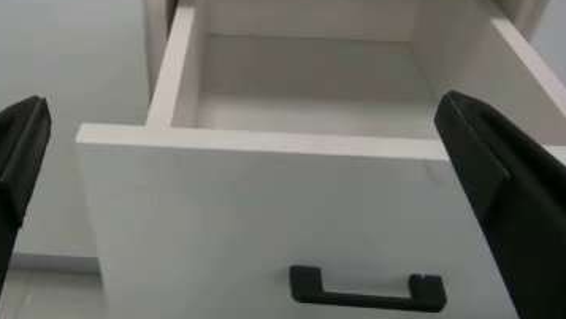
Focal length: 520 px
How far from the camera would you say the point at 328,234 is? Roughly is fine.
Looks like 33 cm.
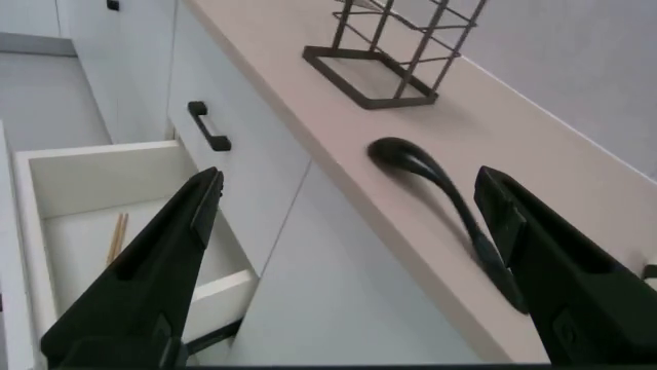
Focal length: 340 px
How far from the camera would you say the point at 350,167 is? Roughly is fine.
Looks like 28 cm.
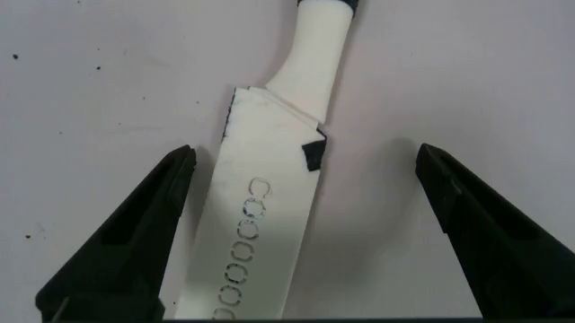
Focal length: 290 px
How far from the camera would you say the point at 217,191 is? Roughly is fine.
Looks like 12 cm.
